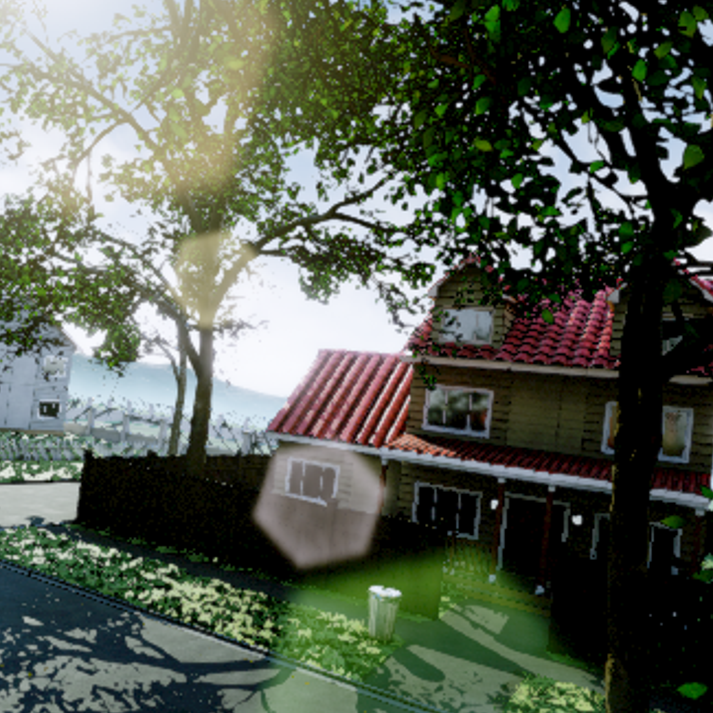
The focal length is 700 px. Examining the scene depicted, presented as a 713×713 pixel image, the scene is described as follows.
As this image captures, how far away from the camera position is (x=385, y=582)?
16.7 metres

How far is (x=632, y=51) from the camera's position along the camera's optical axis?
5.94 metres

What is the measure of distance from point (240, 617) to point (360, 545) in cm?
396

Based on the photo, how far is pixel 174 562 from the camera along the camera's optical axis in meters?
17.8

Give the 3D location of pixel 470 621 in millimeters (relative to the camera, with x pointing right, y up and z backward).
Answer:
(2503, -6092, -16342)

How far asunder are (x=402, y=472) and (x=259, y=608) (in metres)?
8.23

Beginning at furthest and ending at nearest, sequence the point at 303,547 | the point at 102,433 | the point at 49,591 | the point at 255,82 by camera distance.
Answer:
the point at 102,433 → the point at 303,547 → the point at 255,82 → the point at 49,591

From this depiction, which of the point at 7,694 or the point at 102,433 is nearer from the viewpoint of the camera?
the point at 7,694

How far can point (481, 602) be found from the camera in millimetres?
18071

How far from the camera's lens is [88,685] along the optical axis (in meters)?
10.0

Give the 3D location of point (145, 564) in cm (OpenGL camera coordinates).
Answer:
(-526, -521, -1672)

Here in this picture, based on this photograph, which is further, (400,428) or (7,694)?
(400,428)

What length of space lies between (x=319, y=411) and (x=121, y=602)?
11.8 m

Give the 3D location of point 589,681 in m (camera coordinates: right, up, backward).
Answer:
(4.27, -6.14, -13.75)

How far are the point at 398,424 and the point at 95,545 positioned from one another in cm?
1036

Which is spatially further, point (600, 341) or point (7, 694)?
point (600, 341)

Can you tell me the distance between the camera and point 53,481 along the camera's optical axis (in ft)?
94.3

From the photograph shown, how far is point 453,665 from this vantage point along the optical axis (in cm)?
1341

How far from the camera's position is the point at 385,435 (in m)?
23.3

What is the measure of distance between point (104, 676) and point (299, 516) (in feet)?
25.6

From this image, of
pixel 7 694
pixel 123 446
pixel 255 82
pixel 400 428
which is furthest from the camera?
pixel 123 446

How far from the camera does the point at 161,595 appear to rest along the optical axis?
15.0 metres

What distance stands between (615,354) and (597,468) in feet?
10.6
